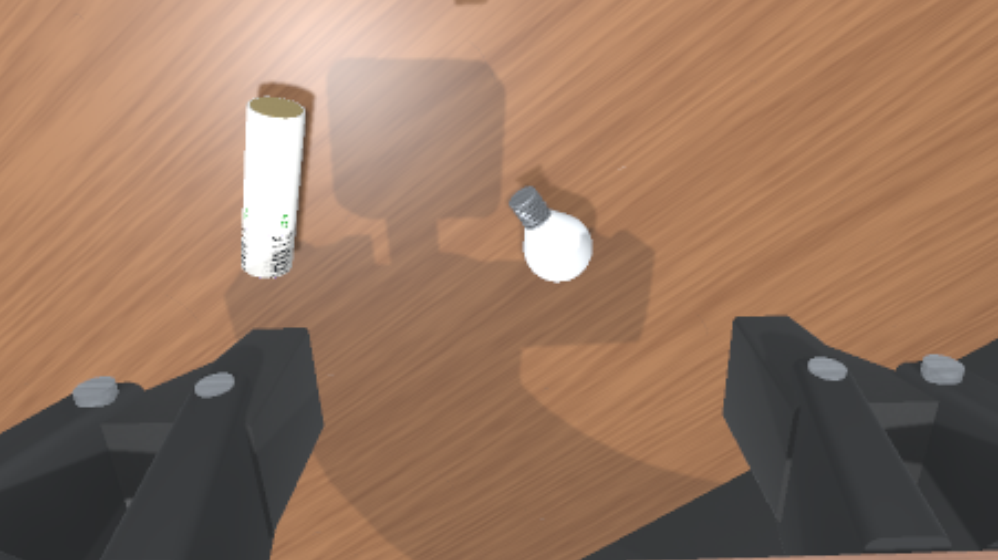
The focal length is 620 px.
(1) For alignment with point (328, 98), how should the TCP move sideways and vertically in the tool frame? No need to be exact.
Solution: Left: 7 centimeters, up: 3 centimeters
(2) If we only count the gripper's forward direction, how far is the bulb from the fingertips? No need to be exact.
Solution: 13 centimeters
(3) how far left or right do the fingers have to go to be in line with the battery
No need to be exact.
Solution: Left: 8 centimeters
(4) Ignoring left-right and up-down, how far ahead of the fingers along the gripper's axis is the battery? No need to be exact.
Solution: 12 centimeters
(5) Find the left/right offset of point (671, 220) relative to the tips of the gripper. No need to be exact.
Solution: Right: 6 centimeters
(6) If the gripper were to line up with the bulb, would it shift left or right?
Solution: Right
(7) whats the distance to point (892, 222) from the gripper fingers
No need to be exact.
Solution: 24 centimeters
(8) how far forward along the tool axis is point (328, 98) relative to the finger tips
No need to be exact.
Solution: 13 centimeters
